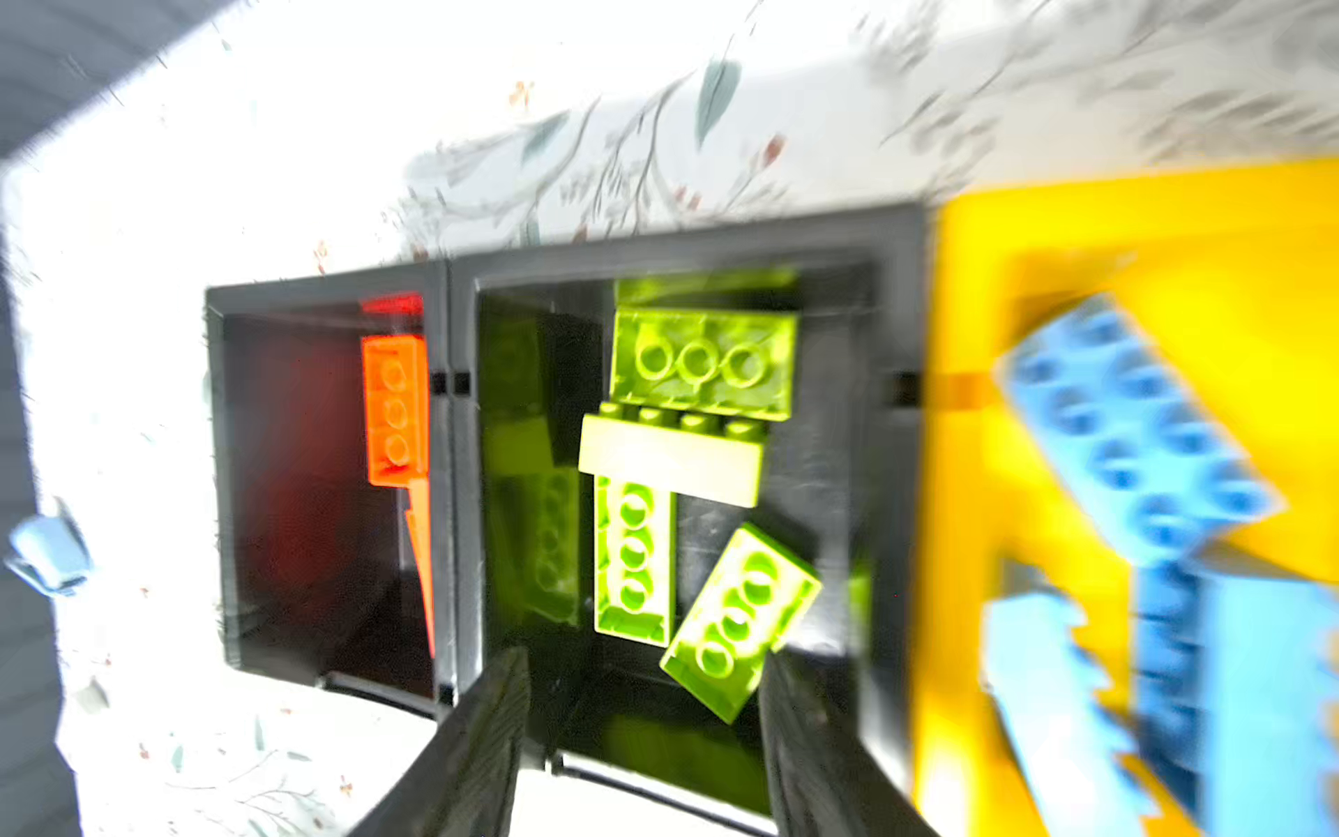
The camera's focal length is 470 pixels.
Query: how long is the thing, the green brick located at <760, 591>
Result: 6.7cm or so.
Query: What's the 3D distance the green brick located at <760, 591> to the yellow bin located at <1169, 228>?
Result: 13.6cm
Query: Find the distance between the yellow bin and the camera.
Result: Roughly 7.8cm from the viewpoint.
